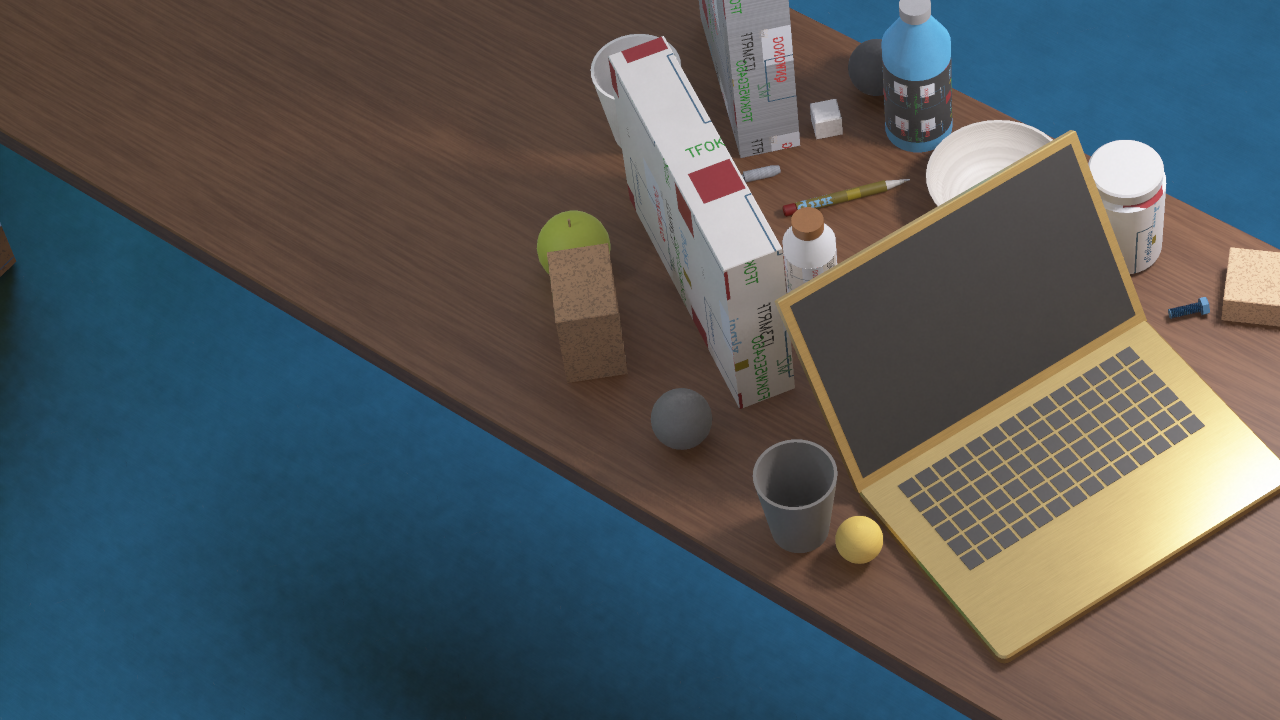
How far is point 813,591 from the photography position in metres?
2.777

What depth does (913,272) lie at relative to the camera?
2.794 m

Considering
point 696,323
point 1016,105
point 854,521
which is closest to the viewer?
point 854,521

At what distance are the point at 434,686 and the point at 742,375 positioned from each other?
89.5cm

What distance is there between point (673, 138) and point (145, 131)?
0.640 metres

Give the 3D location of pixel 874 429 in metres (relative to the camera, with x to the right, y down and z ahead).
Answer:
(0.212, 0.063, 2.812)

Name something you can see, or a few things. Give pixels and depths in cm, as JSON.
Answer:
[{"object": "block", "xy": [826, 119], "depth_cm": 306.2}, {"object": "laptop", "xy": [1020, 404], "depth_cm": 286.0}]

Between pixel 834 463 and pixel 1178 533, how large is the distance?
313mm

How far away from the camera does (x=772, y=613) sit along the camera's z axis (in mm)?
3621

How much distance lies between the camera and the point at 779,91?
9.870 feet

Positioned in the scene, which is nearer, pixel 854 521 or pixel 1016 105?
pixel 854 521

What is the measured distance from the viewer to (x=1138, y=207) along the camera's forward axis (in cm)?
286.6

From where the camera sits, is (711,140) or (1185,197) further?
(1185,197)

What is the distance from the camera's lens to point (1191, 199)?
12.857 ft

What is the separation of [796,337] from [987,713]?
371mm

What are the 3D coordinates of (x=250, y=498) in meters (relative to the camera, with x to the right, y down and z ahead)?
(-0.474, 0.169, 3.785)

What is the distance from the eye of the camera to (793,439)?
276.7 centimetres

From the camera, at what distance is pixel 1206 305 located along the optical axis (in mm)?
2902
